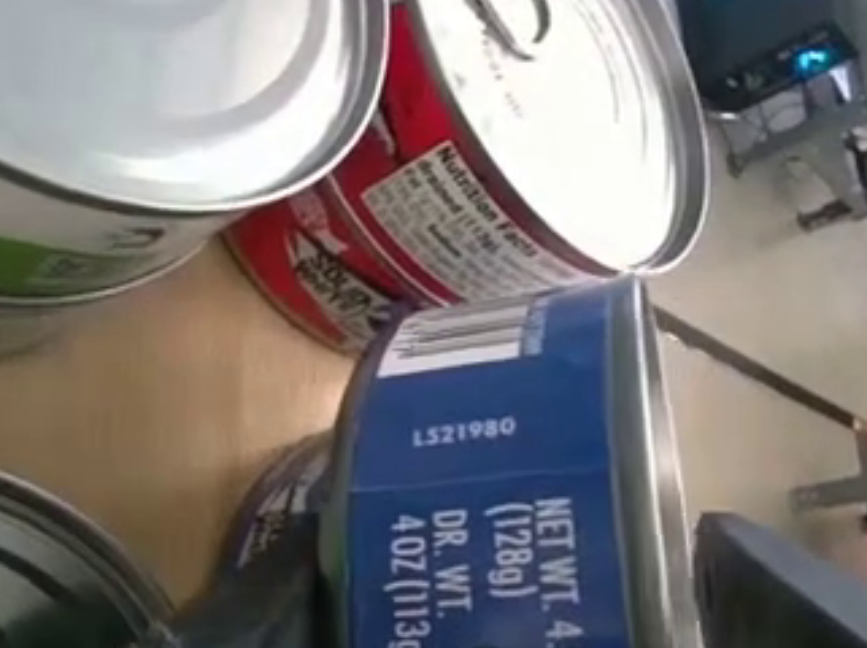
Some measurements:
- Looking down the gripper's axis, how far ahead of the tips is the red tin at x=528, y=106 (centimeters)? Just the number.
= 6.2
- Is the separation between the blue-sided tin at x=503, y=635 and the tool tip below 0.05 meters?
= Yes
